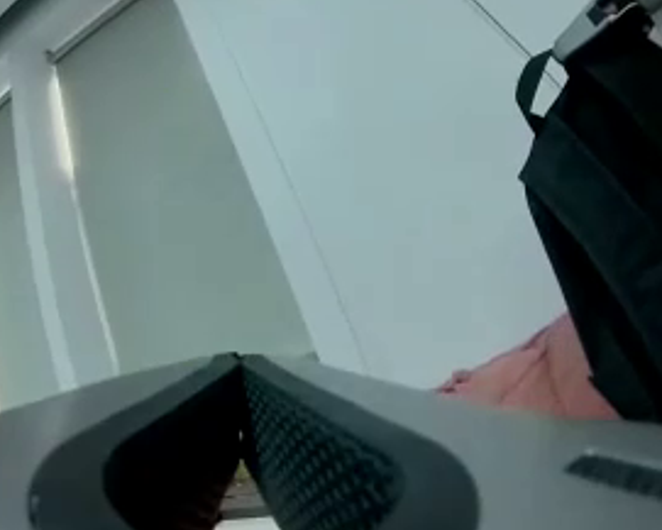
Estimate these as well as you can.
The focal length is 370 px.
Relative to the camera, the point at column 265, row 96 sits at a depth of 95.0 centimeters.
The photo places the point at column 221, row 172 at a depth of 117.4 centimeters.
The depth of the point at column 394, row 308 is 92.3 centimeters.
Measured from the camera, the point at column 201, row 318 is 119.9 centimeters away.
